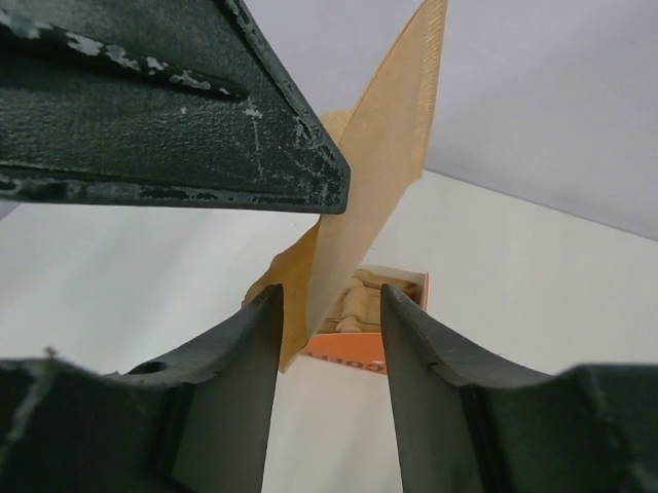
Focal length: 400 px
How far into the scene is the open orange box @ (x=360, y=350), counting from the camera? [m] 0.355
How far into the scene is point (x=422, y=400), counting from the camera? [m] 0.078
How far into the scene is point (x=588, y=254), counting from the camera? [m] 0.524
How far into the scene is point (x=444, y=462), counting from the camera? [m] 0.067
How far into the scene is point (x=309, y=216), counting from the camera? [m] 0.534
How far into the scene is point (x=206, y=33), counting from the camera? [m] 0.074
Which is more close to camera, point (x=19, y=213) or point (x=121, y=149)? point (x=121, y=149)
